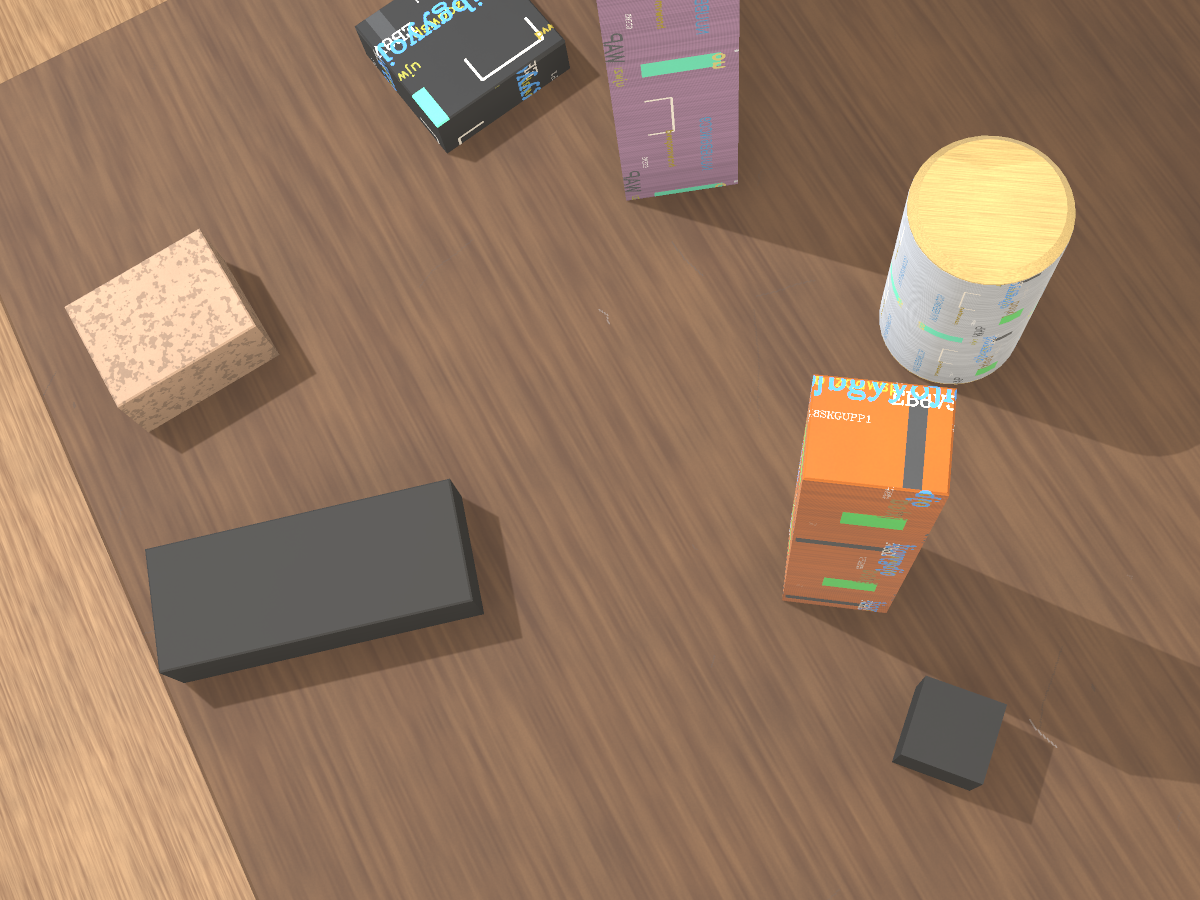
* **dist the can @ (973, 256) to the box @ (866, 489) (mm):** 145
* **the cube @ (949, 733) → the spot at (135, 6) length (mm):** 1378
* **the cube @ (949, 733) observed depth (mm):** 591
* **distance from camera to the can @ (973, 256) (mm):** 560
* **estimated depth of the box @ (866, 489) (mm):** 463
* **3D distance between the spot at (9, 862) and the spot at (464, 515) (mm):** 905
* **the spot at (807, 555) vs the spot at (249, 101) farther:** spot at (249, 101)
